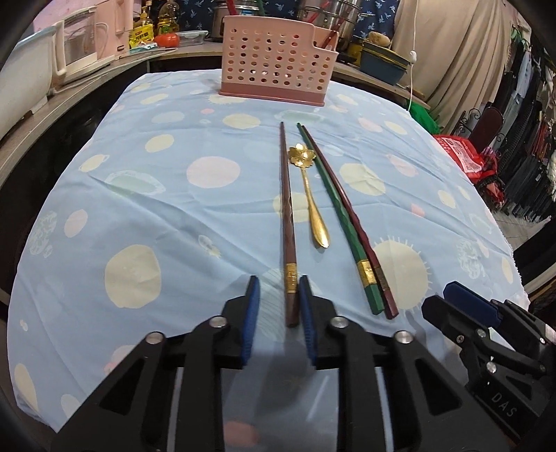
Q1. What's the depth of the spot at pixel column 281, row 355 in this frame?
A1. 10.2 cm

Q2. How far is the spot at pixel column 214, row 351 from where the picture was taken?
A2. 6.3 cm

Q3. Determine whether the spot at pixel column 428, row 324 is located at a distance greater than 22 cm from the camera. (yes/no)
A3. No

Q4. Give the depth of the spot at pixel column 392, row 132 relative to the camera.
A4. 31.1 cm

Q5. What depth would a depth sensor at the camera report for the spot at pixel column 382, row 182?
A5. 21.3 cm

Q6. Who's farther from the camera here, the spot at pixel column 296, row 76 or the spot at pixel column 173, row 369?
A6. The spot at pixel column 296, row 76

